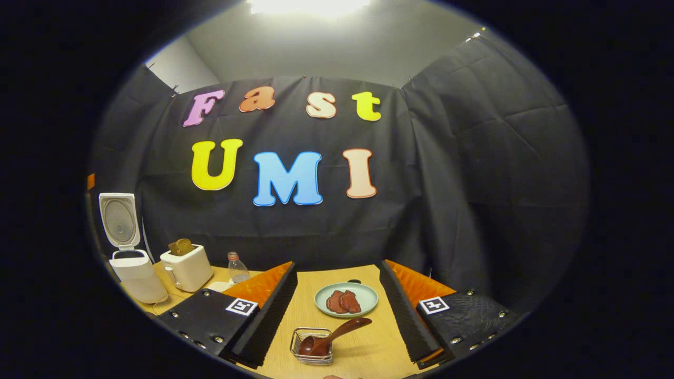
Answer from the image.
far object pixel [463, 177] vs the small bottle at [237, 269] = pixel [463, 177]
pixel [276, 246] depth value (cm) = 76.2
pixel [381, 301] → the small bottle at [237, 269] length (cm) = 44.5
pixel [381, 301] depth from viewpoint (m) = 0.413
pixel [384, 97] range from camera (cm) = 102.9
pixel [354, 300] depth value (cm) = 41.3
